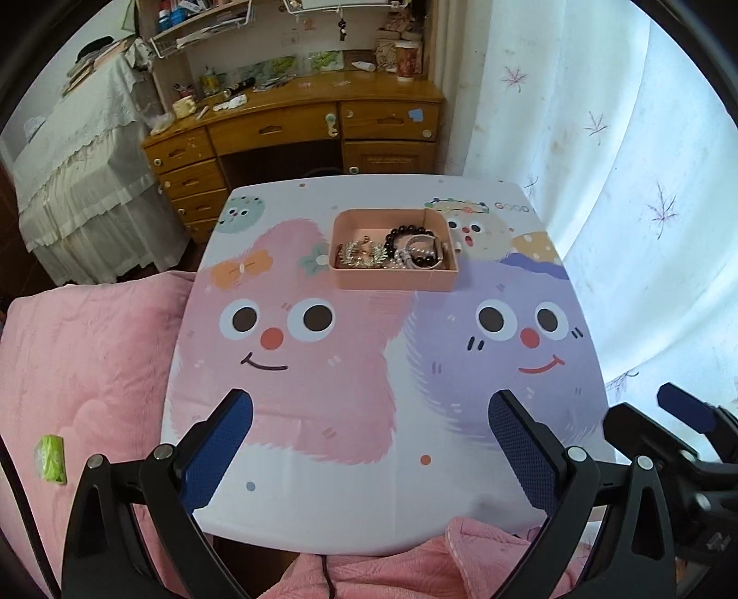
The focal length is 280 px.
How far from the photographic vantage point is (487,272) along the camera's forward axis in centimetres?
42.8

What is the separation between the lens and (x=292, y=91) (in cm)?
78.4

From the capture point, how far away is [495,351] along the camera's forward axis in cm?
36.2

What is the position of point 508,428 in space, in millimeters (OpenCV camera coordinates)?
(54, 44, 93)

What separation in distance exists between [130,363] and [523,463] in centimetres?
75.2

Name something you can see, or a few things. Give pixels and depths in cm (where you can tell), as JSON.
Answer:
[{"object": "pearl strand", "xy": [408, 258]}, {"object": "pink blanket", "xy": [88, 369]}, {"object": "wooden desk", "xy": [295, 125], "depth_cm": 80.6}, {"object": "pink tray", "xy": [397, 280], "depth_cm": 39.2}, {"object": "black bead bracelet", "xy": [405, 231]}]

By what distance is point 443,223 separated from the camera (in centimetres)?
42.5

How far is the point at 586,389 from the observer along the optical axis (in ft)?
1.057

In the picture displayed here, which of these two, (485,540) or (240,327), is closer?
(485,540)

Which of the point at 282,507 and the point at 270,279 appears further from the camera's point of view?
the point at 270,279

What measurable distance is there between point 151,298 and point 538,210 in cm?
94.2

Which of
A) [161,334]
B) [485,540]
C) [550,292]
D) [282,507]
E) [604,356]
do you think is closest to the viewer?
[485,540]

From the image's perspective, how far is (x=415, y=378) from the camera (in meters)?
0.348

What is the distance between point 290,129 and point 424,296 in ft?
2.701

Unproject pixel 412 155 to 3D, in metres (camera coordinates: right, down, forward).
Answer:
(0.164, -0.580, 0.925)

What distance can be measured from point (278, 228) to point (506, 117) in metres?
0.554

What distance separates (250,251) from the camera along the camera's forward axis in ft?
1.527

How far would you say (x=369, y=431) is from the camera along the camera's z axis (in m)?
0.317
